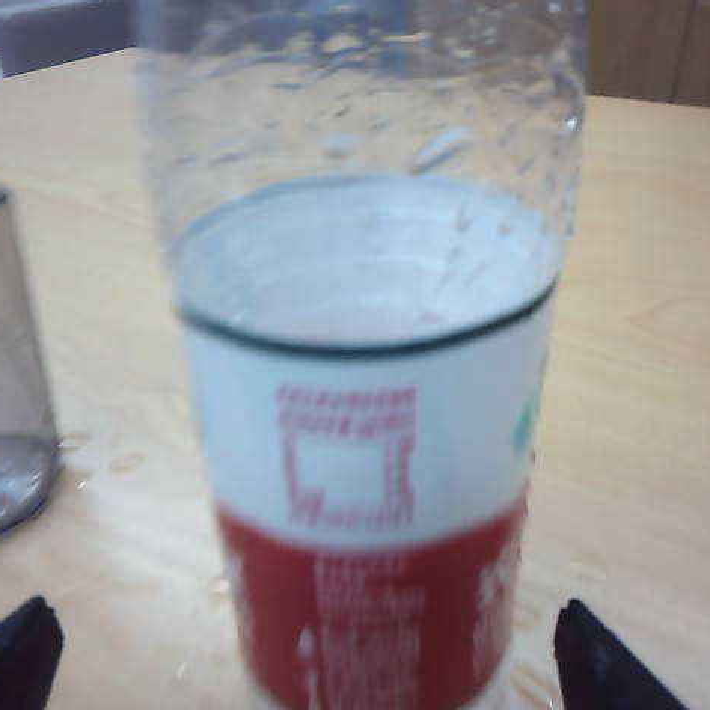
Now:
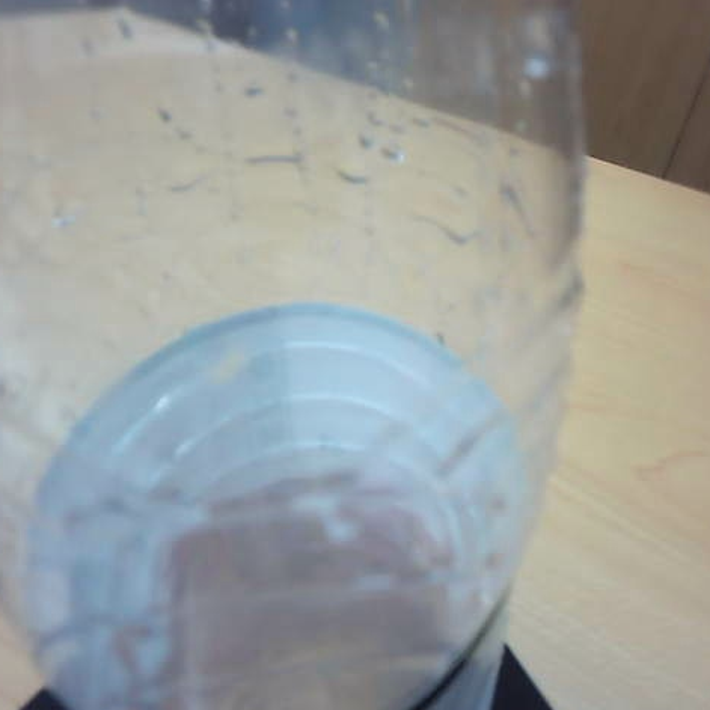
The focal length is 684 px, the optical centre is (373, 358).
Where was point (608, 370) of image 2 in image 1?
[601, 253]
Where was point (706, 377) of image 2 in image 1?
[694, 245]
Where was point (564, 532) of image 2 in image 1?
[565, 368]
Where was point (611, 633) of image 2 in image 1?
[608, 427]
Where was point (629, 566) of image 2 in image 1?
[623, 382]
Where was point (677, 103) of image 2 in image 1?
[670, 37]
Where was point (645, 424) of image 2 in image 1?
[637, 286]
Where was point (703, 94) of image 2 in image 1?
[693, 23]
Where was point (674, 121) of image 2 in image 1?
[671, 55]
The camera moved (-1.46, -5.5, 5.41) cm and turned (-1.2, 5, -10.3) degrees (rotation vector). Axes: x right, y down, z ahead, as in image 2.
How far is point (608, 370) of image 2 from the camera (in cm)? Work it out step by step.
In image 1: (601, 253)
Lens distortion: small
Without the rotation = (601, 253) rotated by (1.2, -5, 10.3) degrees = (553, 278)
Parallax in y = 278 - 370 = -92 px
Pixels from centre = 278 - 358 = -80 px
Depth = (focal length * move down - pixels from centre * move ahead) / parallax = (684 * (-5.5) - (-80) * 5.41) / (-92) = (-3762 - (-432.8)) / (-92) = -3329.2 / (-92) = 36.2 cm
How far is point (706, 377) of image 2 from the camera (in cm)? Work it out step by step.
In image 1: (694, 245)
Lens distortion: small
Without the rotation = (694, 245) rotated by (1.2, -5, 10.3) degrees = (640, 287)
Parallax in y = 287 - 377 = -90 px
Pixels from centre = 287 - 358 = -71 px
Depth = (focal length * move down - pixels from centre * move ahead) / parallax = (684 * (-5.5) - (-71) * 5.41) / (-90) = (-3762 - (-384.11)) / (-90) = -3377.89 / (-90) = 37.5 cm
